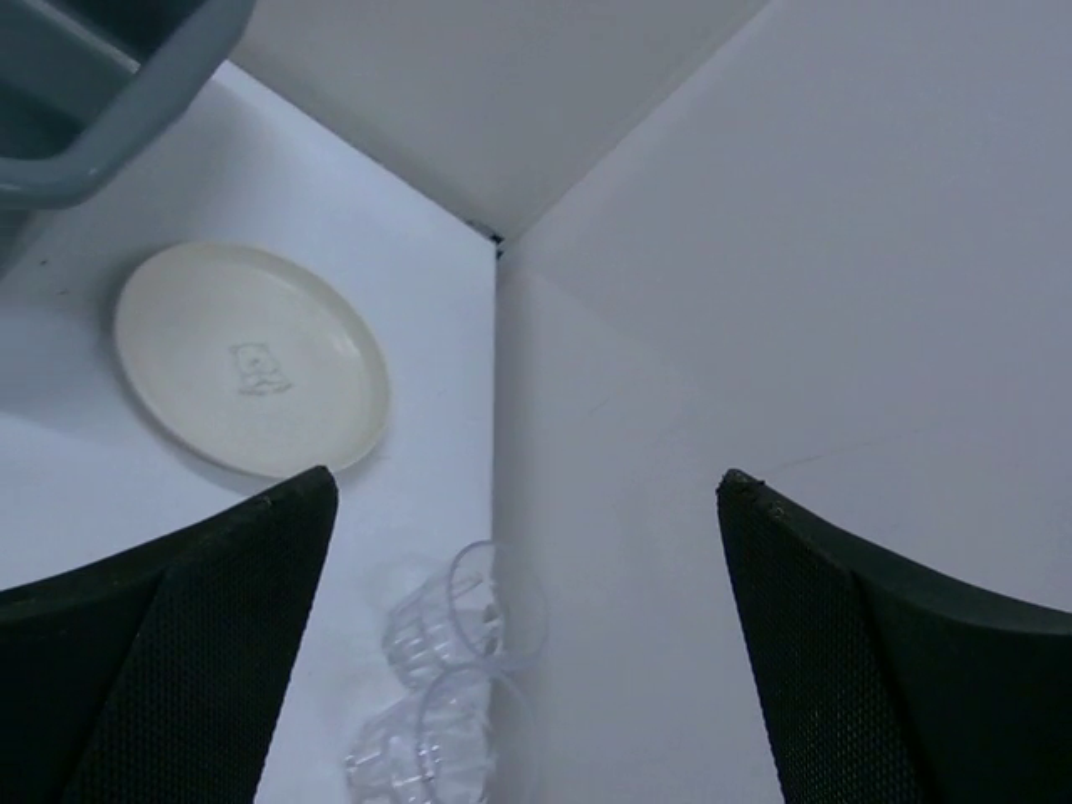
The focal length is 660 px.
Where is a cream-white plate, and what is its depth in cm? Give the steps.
Location: (252, 360)
Edge pixels: (117, 307), (387, 415)
Size in pixels = √((387 − 117)² + (415 − 307)²) = 291 px
Real size ≈ 19.9 cm
Depth = focal length × real size ÷ size in pixels = 660 × 19.9 ÷ 291 = 45.1 cm
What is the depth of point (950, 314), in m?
0.364
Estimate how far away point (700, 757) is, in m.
0.366
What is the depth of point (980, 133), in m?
0.397
